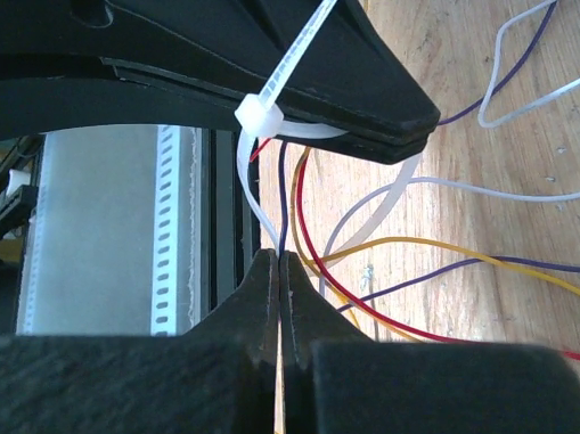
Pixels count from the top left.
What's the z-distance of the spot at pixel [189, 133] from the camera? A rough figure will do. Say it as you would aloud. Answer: fourteen inches
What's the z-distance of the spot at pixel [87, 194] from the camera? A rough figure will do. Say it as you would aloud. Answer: twenty-one inches
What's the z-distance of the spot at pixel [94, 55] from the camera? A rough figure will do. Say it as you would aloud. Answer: four inches
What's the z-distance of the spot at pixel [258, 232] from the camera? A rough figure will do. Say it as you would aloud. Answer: eleven inches
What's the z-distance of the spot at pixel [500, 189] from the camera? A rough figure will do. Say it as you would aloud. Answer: seven inches
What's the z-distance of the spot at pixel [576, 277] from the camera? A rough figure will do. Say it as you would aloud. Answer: six inches
